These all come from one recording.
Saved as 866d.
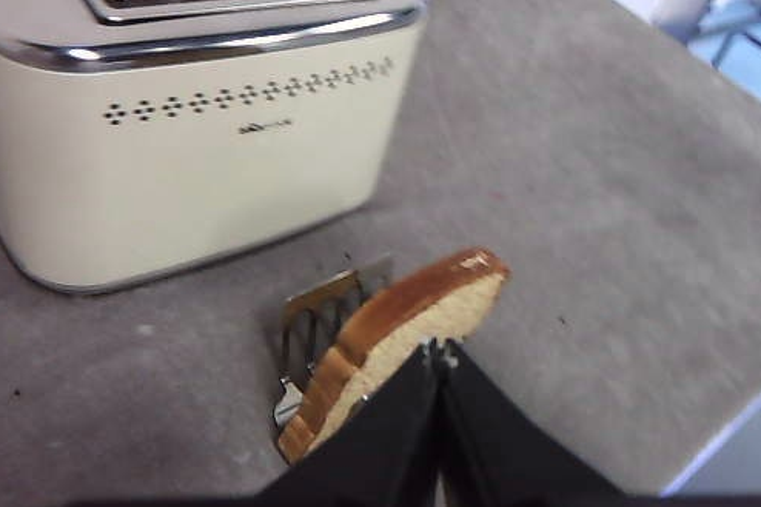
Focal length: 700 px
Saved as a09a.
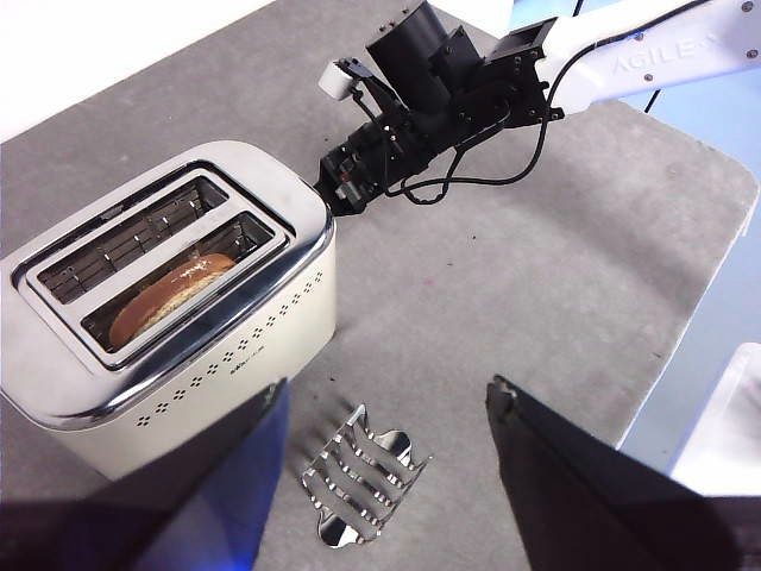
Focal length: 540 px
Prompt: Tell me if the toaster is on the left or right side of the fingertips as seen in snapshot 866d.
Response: Left.

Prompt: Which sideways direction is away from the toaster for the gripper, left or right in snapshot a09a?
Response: Right.

